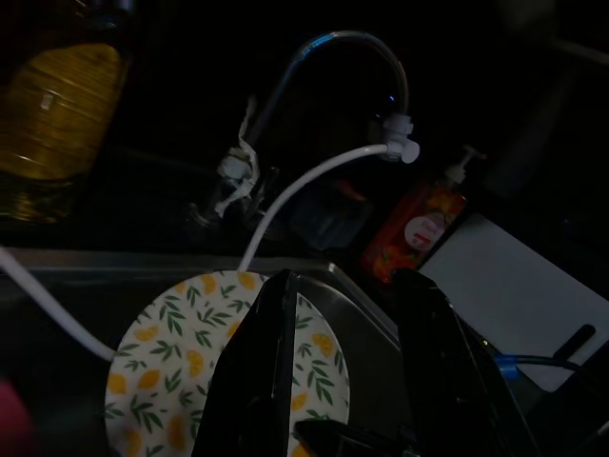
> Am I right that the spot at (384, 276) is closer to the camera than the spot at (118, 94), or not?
Nope
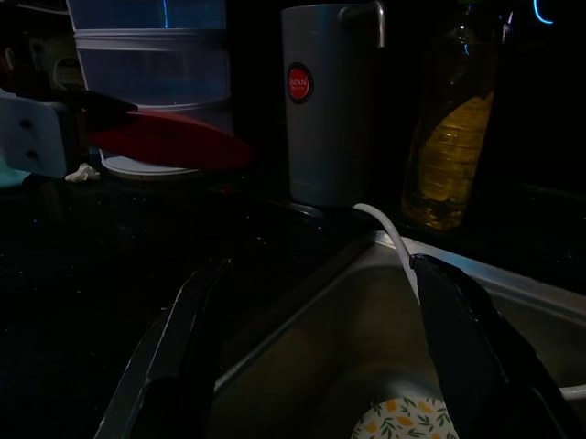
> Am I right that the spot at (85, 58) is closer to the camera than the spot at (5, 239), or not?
Nope
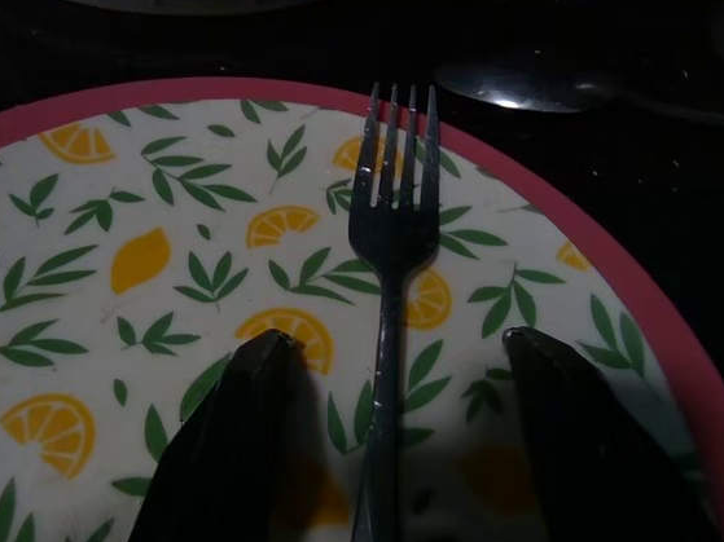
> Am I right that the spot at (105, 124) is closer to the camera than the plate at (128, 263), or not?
Nope
